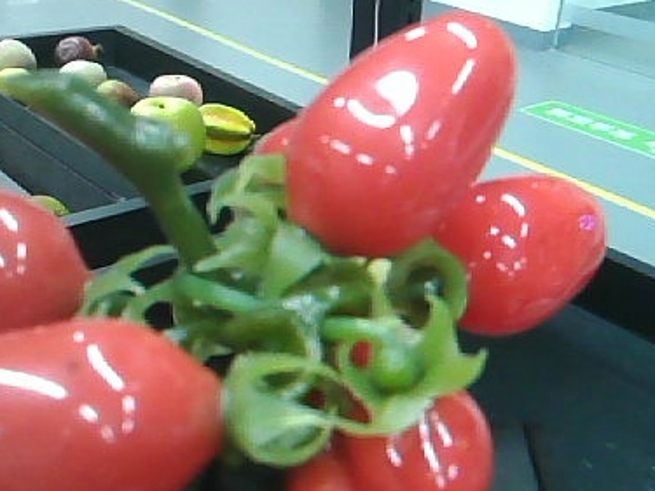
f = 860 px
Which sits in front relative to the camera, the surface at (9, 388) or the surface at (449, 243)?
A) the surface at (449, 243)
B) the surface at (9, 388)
B) the surface at (9, 388)
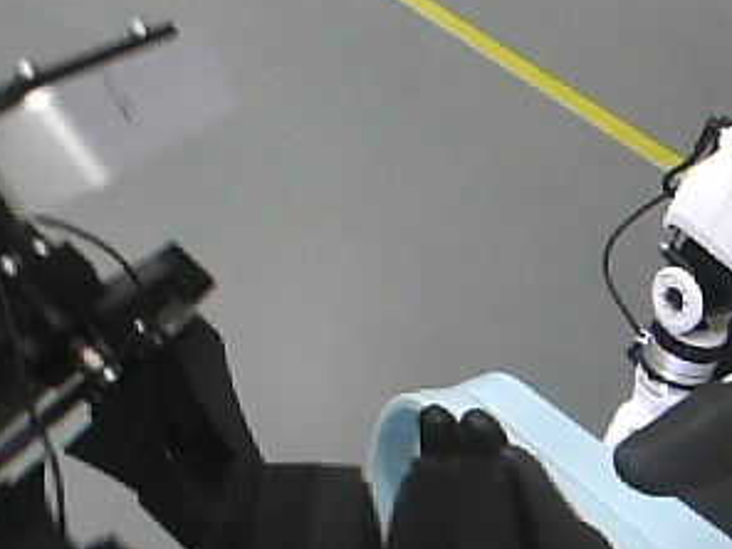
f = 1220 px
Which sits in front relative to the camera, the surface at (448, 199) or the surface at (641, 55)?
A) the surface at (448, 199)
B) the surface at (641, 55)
A) the surface at (448, 199)
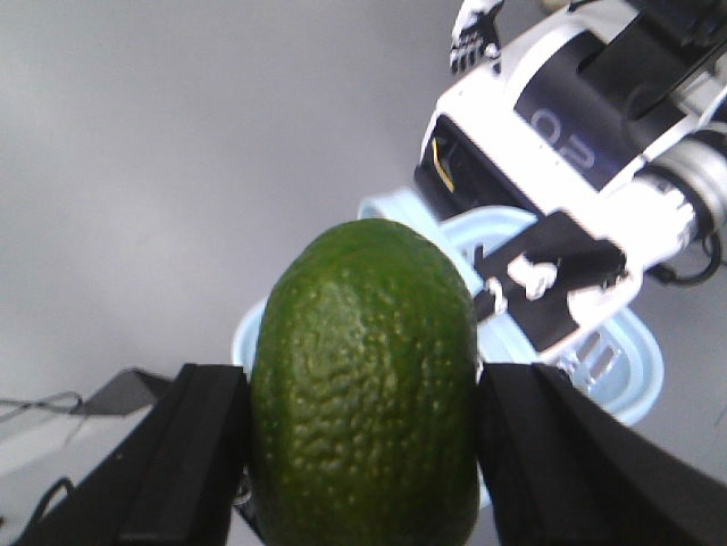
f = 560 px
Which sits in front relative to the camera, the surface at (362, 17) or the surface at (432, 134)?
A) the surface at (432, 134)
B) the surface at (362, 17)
A) the surface at (432, 134)
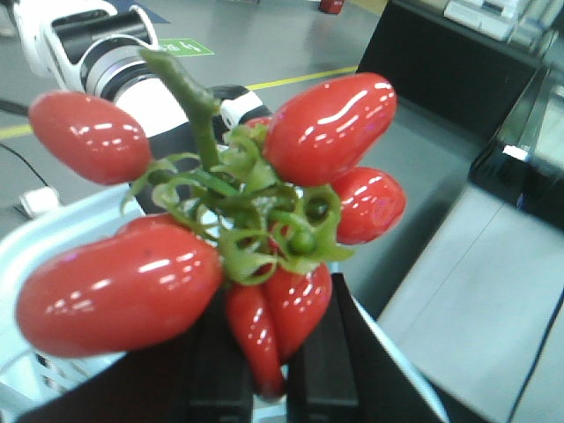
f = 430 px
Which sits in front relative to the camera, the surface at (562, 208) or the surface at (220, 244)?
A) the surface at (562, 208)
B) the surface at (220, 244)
B) the surface at (220, 244)
